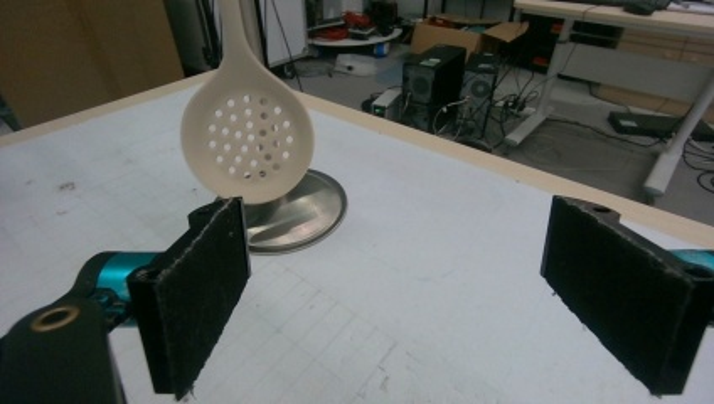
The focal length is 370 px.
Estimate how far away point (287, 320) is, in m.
0.29
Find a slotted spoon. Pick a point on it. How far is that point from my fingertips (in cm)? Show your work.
Where the fingertips would meet: pixel (386, 229), depth ≈ 11.2 cm
Slotted spoon: pixel (246, 125), depth ≈ 32.1 cm
Ahead = object depth - fingertip depth = 32.1 - 11.2 = 20.9 cm
Right of the fingertips ≈ -10.6 cm
Down from the fingertips ≈ -7.6 cm
Total distance = sqrt(ahead^2 + right^2 + down^2) = sqrt(20.9^2 + (-10.6)^2 + (-7.6)^2) = 24.6 cm
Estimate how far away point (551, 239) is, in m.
0.09
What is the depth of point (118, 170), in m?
0.46
